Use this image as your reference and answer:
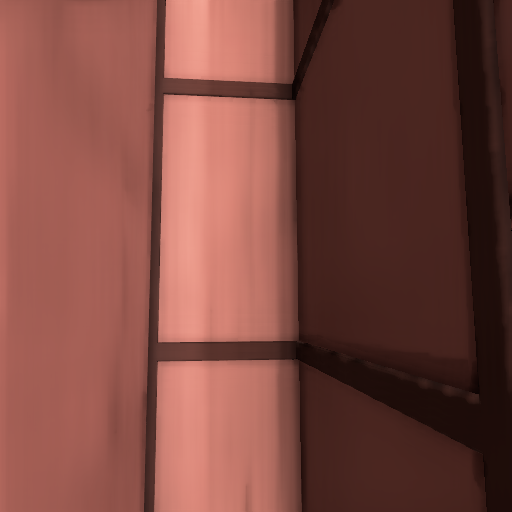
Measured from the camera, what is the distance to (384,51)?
20.5 cm

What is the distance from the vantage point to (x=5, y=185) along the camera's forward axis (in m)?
0.114

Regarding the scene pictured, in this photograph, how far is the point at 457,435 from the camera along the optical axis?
5.38 inches

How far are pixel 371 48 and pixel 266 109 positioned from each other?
20.7cm

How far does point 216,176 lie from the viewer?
16.03 inches

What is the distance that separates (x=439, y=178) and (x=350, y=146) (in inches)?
4.16

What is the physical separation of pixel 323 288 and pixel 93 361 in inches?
6.47

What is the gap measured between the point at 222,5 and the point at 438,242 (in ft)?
1.226

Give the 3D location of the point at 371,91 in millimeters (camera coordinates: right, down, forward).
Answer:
(57, -81, 221)

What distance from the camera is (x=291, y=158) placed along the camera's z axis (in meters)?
0.417

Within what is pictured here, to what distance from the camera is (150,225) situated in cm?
38.9

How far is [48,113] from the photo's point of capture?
143 millimetres

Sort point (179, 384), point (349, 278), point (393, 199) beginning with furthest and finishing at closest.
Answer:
point (179, 384), point (349, 278), point (393, 199)

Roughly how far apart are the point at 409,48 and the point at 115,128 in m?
0.152

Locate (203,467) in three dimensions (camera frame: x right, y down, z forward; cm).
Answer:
(-4.4, 17.6, 37.4)

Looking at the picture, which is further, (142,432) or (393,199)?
(142,432)

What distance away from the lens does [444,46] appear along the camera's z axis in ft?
0.499

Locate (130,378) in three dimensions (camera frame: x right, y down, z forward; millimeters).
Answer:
(-83, 81, 296)

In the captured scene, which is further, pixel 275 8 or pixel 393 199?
pixel 275 8

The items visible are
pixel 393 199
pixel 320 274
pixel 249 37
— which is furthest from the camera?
pixel 249 37

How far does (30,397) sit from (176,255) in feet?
0.876

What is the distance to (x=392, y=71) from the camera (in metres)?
0.196

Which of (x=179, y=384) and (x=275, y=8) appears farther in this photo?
(x=275, y=8)
